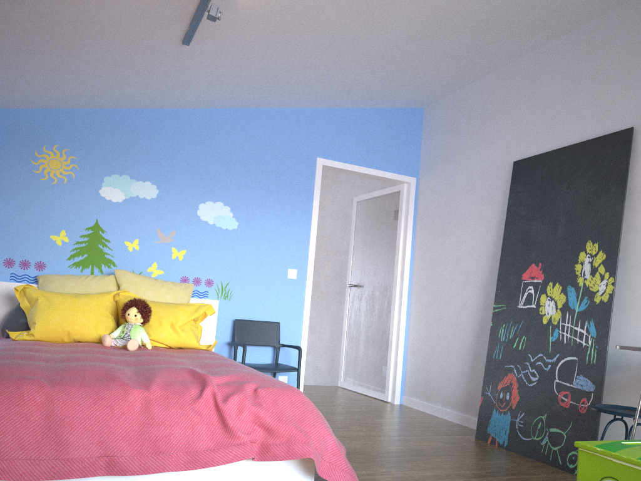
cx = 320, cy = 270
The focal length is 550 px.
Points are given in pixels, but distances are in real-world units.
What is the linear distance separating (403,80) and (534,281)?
6.23 ft

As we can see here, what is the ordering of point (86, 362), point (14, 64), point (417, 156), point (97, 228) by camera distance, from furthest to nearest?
point (417, 156) > point (97, 228) > point (14, 64) > point (86, 362)

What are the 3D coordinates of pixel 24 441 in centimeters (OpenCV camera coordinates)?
(-104, 60, 195)

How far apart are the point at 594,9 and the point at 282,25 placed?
1.96m

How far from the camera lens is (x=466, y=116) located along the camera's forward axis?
186 inches

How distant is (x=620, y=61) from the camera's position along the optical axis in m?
3.39

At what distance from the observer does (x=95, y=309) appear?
3.47 m

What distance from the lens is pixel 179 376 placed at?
8.00 feet

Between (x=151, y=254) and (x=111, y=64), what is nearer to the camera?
(x=111, y=64)

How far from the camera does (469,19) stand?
334 cm

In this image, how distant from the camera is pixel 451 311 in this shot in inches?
182

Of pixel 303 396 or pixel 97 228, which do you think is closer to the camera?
pixel 303 396

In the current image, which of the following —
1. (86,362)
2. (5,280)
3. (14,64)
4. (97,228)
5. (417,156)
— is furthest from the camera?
(417,156)

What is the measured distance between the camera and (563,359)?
334cm

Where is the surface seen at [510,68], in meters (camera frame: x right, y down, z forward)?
(1.47, -1.56, 4.29)

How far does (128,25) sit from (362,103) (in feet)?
8.08

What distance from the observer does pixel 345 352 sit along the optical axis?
19.4 feet

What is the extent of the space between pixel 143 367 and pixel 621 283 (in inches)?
105

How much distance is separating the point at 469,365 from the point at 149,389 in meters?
2.83

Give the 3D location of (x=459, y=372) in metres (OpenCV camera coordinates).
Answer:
(1.11, 0.81, 4.46)

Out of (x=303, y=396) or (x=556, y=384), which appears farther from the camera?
(x=556, y=384)

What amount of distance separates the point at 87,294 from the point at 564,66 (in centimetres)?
352

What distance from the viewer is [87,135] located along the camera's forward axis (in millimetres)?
4102
